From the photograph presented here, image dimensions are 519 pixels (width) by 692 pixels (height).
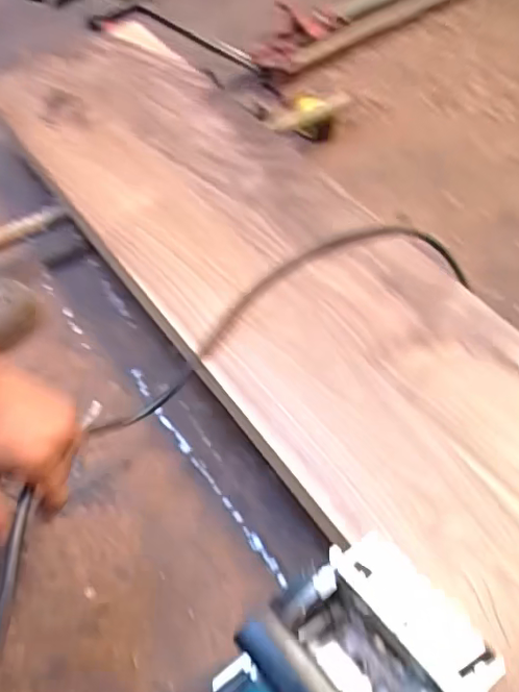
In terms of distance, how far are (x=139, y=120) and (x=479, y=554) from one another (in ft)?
2.429

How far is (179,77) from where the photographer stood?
97.5 cm

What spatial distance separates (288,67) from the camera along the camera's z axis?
114.2cm

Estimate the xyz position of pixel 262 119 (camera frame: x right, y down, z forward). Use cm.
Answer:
(0.0, -31.4, 91.0)

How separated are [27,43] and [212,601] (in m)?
1.283

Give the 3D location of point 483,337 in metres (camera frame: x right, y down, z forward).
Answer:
(0.230, -0.003, 0.632)

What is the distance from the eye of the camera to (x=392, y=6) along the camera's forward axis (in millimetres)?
1243

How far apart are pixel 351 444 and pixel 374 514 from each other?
0.242ft

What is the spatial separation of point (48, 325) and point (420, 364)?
1.608 feet

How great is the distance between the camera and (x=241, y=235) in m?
0.731

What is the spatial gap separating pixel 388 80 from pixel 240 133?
16.25 inches

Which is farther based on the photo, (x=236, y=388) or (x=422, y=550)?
(x=236, y=388)

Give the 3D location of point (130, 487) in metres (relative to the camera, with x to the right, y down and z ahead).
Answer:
(-0.151, 0.168, 0.662)

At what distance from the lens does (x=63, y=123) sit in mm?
904

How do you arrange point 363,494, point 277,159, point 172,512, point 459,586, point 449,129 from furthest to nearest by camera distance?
point 449,129, point 277,159, point 172,512, point 363,494, point 459,586

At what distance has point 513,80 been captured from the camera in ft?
3.792

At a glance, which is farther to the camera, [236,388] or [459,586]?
[236,388]

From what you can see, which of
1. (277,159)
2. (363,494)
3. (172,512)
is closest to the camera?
(363,494)

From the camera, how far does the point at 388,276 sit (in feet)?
2.225

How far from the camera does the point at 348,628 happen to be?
44.1 cm

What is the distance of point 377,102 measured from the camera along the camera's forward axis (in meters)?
1.092

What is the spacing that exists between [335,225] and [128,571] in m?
0.464

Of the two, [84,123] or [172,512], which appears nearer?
[172,512]
